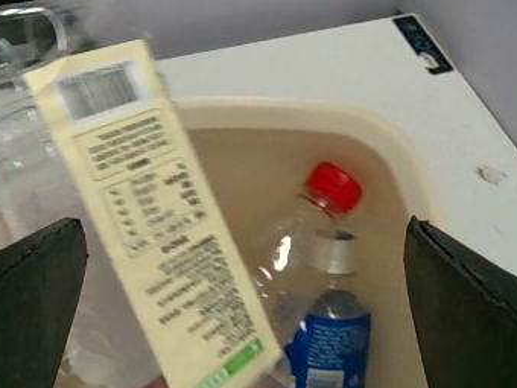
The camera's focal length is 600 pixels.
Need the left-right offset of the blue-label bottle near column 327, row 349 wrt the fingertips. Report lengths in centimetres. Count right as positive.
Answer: 4.1
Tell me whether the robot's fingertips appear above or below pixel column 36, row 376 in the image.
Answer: above
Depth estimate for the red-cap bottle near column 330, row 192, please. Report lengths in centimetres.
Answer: 32.6
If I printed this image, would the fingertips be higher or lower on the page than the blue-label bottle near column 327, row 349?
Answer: higher
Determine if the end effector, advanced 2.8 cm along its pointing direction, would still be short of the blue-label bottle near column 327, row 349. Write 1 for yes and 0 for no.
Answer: 1
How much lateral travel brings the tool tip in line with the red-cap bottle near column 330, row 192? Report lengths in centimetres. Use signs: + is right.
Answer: 3.9
